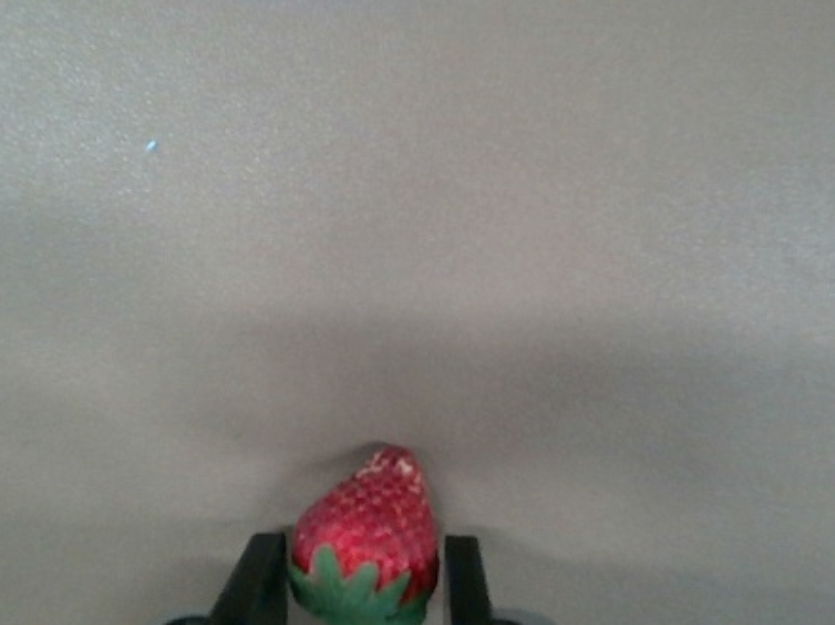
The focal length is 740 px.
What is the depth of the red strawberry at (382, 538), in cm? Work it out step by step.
Actual span ≈ 2.9 cm
Edge pixels: (293, 530), (437, 543)
Span in pixels = √((437 − 293)² + (543 − 530)²) = 145 px
Depth = focal length × actual span ÷ span in pixels = 740 × 2.9 ÷ 145 = 14.8 cm
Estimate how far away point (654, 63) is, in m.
0.158
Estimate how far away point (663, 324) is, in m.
0.163
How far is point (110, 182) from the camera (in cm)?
15.4
